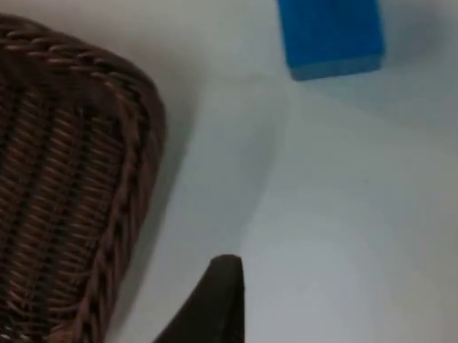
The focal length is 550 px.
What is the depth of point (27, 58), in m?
0.282
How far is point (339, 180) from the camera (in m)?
0.311
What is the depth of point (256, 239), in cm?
31.4
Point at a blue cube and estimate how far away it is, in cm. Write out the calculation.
Position in the image: (329, 13)
Opposite edges: (281, 24), (379, 10)
Size in pixels = √((379 − 281)² + (24 − 10)²) = 99 px
Physical size ≈ 4.8 cm
Distance = focal length × physical size / size in pixels = 550 × 4.8 / 99 = 26.7 cm
